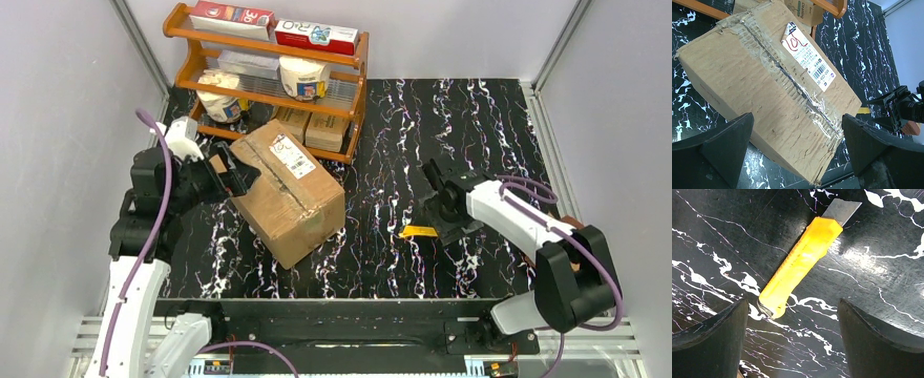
### How far apart, point to point, are the spot at pixel (686,212) and the knife near (802,264)?
Options: 0.056 meters | 0.080 meters | 0.040 meters | 0.113 meters
0.113 meters

### What's the camera's distance to the knife near (802,264)?
Options: 0.337 meters | 0.171 meters | 0.663 meters
0.171 meters

### Estimate how far from the lens the spot at pixel (824,228) is.
Options: 0.069 meters | 0.323 meters | 0.150 meters | 0.699 meters
0.150 meters

